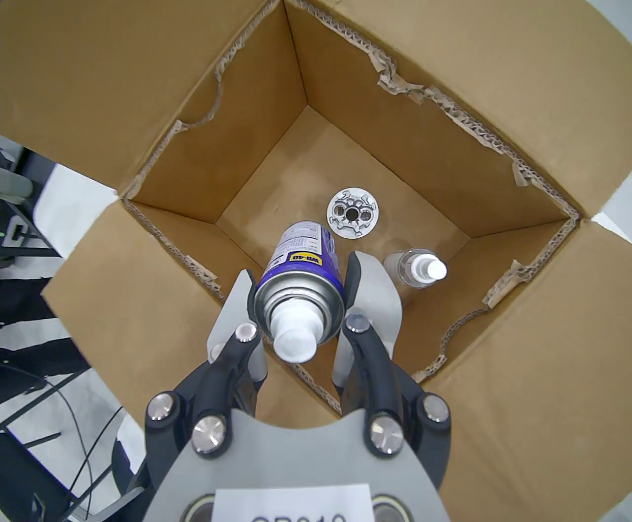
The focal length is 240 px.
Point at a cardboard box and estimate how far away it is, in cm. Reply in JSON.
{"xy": [484, 122], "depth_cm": 16.4}
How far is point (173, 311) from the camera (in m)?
0.20
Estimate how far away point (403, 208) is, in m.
0.32
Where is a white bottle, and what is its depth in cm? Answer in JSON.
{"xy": [415, 267], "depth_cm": 20.2}
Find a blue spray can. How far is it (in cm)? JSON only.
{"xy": [306, 269], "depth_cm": 10.3}
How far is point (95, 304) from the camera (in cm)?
21.0
